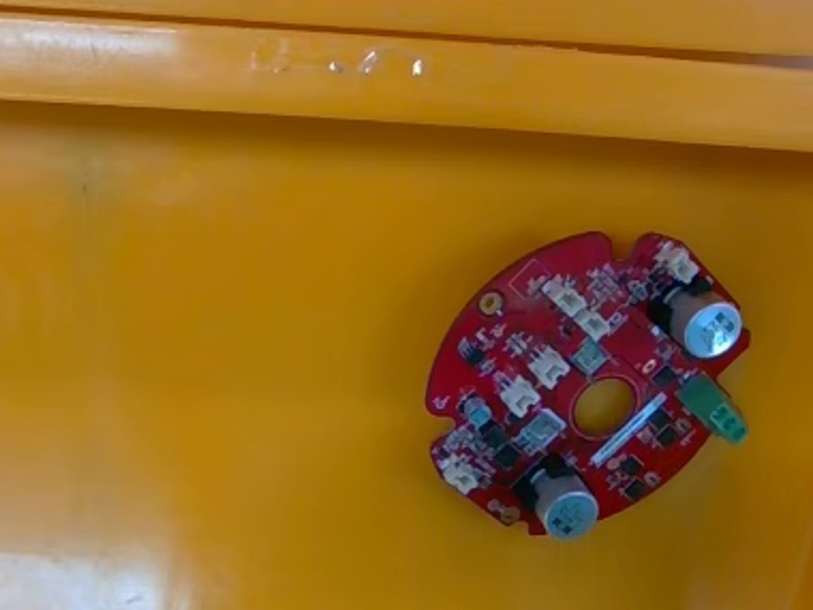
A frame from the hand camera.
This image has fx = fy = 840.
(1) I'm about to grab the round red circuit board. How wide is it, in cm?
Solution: 9.1 centimetres
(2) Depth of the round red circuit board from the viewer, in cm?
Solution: 22.7 centimetres
